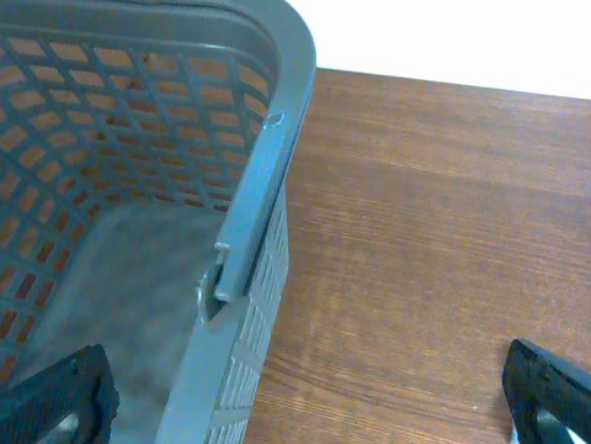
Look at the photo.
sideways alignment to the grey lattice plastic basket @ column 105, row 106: 17.7 cm left
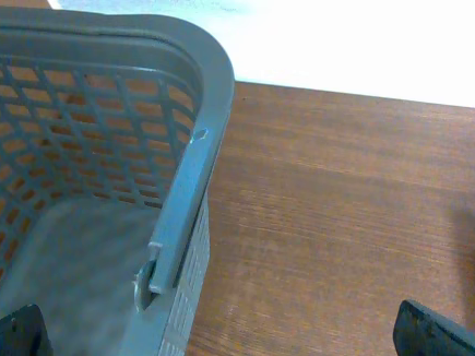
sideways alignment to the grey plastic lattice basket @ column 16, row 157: 22.6 cm left
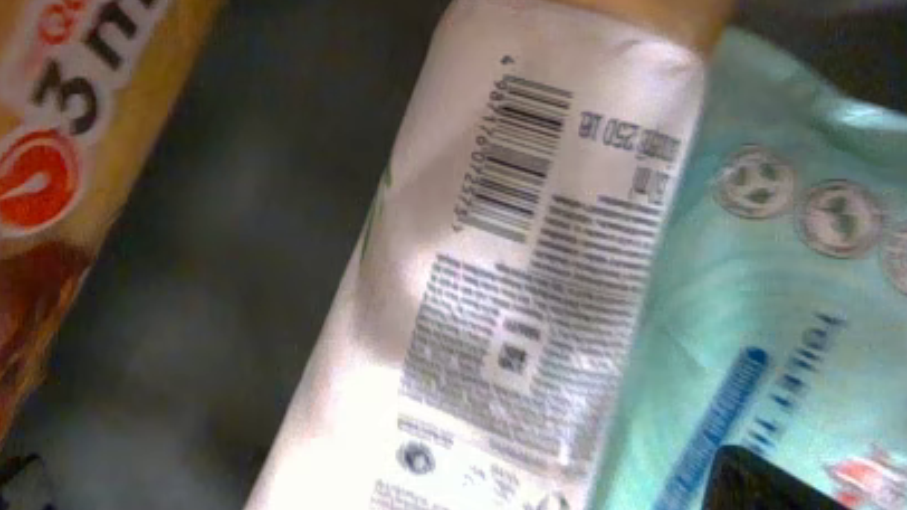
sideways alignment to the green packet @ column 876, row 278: 8.5 cm right
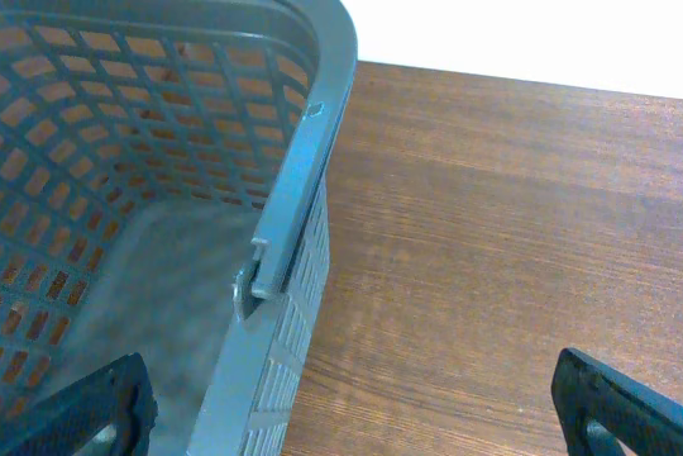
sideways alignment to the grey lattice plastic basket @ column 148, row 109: 17.3 cm left
